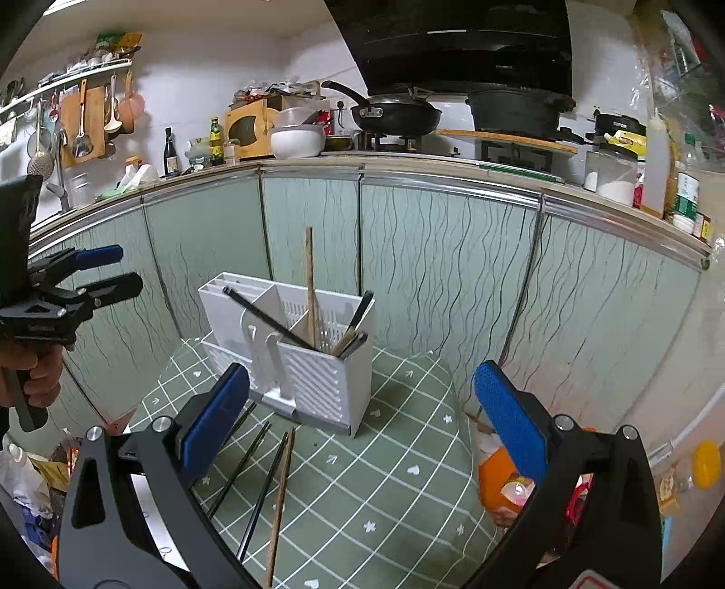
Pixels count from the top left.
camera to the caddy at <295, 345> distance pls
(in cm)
The camera is 29.4 cm from the caddy at <295, 345>.
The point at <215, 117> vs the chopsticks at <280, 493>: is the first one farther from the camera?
yes
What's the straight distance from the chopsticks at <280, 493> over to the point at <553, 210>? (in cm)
Approximately 63.2 cm.
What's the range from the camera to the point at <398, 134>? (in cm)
82.9 cm, roughly.
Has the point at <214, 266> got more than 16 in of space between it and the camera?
yes
